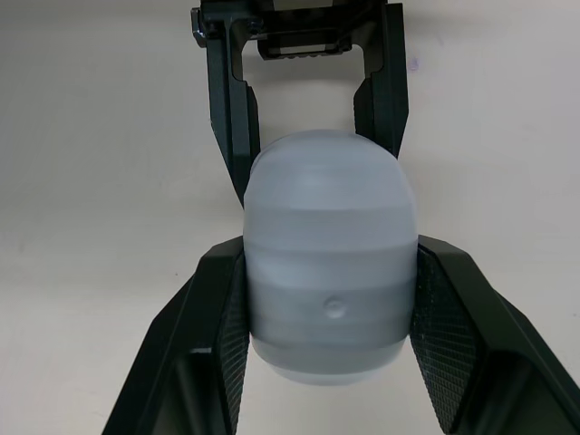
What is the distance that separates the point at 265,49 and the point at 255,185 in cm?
9.5

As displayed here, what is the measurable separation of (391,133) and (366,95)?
19mm

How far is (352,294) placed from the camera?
0.245 feet

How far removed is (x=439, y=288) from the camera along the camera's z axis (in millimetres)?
70

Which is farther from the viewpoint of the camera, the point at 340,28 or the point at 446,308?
the point at 340,28

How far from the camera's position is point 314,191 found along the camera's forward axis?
2.96 inches

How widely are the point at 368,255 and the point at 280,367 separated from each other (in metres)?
0.033

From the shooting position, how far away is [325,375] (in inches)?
3.09

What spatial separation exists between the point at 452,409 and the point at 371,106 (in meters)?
0.100

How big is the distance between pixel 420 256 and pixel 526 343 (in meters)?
0.027

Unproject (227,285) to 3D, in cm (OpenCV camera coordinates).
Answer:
(-1.3, 1.3, 6.9)

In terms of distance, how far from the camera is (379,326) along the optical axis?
7.7 cm

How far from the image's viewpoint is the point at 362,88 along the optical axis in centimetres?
13.8

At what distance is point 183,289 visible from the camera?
0.231 feet

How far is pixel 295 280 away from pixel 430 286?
2.8 centimetres

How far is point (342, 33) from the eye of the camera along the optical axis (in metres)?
0.141

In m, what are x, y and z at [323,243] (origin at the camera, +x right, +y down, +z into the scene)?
(0.006, 0.005, 0.074)

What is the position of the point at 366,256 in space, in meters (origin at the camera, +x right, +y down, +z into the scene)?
(0.016, 0.008, 0.075)

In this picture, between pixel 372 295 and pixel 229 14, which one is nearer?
pixel 372 295

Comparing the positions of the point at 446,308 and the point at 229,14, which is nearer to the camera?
the point at 446,308

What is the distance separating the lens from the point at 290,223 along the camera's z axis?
75 mm
